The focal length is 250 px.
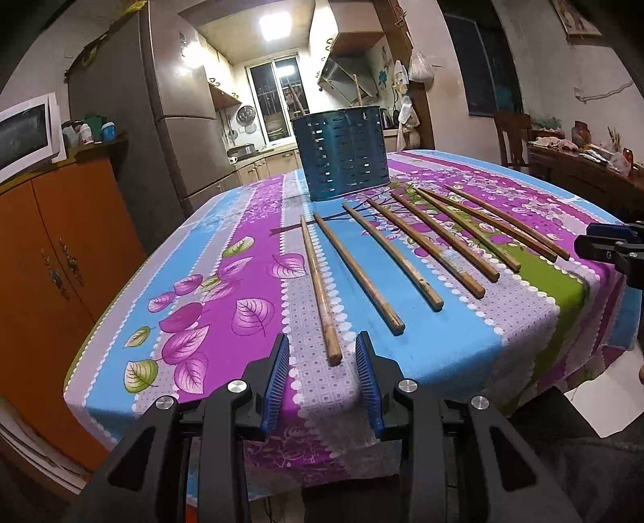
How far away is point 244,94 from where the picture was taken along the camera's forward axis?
9.133ft

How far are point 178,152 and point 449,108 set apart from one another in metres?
1.666

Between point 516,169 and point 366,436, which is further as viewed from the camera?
point 516,169

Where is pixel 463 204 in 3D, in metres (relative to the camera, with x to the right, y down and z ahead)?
(0.183, -0.089, 0.272)

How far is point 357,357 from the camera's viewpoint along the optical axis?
0.380ft

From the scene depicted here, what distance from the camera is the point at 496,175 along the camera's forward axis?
373 mm

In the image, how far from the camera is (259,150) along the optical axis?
3225mm

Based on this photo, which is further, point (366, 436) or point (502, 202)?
point (502, 202)

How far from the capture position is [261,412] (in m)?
0.068

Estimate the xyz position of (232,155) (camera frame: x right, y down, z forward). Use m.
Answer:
(-1.109, -1.492, 2.712)

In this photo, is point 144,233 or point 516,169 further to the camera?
point 516,169

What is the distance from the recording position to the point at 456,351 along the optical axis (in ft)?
0.371

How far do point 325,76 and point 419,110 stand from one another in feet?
5.480

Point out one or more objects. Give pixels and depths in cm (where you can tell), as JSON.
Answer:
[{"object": "blue perforated holder", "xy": [342, 161], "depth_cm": 35.8}, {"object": "flowered tablecloth", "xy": [226, 258], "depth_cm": 28.2}, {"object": "cluttered side table", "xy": [584, 161]}, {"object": "tall fridge", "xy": [169, 133], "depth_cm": 69.7}]

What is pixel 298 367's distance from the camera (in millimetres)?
130

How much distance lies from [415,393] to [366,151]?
37.7cm

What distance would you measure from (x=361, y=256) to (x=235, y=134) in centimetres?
371.1

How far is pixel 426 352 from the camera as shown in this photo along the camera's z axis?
0.389ft
